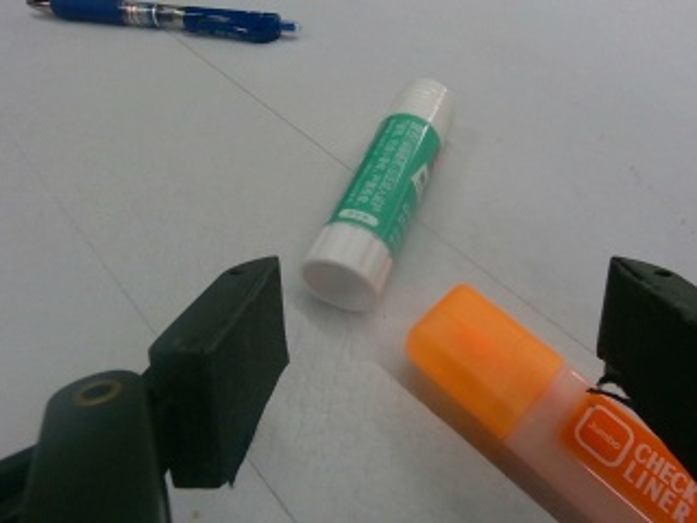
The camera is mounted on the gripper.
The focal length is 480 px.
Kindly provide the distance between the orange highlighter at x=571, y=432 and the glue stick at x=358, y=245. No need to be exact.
~3 in
